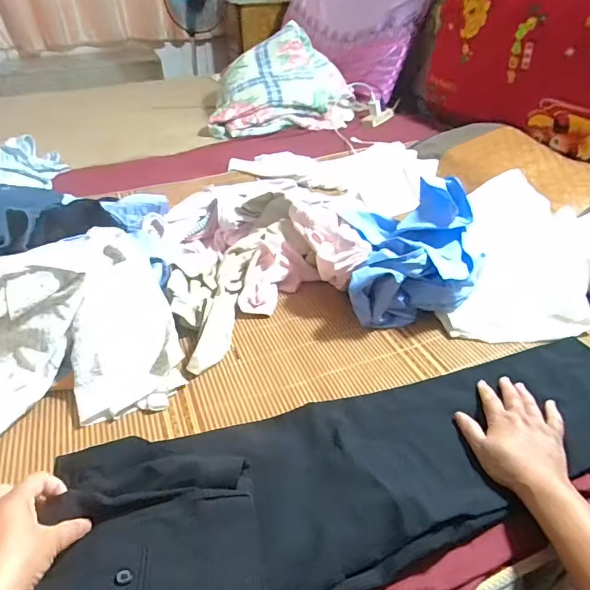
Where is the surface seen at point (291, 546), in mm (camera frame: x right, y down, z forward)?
(-3, 241, 436)

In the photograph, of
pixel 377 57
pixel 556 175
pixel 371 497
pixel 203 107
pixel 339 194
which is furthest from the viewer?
pixel 203 107

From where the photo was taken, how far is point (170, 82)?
7.128 feet

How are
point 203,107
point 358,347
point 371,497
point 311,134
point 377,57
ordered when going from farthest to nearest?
point 203,107 → point 377,57 → point 311,134 → point 358,347 → point 371,497

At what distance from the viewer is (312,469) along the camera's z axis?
0.50 m

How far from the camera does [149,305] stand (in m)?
0.68

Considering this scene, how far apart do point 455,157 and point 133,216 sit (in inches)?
31.48

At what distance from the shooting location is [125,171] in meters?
1.29

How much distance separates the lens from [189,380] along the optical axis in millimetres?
653

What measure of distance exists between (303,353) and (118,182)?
81.0 cm

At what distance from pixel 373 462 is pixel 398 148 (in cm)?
100.4

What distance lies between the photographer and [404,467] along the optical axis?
0.51m

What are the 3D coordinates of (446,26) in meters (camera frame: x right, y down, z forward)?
(0.474, -0.842, 1.431)

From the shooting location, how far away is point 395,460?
521 millimetres

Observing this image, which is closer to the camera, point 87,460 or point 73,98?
point 87,460

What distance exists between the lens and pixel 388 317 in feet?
2.49

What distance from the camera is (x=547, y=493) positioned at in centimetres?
45.6

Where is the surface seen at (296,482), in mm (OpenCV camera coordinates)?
(2, 201, 490)

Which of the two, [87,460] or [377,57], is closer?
[87,460]

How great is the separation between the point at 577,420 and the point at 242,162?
1018 millimetres

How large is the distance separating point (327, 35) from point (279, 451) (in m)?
2.05

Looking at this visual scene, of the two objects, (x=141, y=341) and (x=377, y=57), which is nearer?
(x=141, y=341)

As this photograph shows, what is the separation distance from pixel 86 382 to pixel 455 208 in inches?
25.08
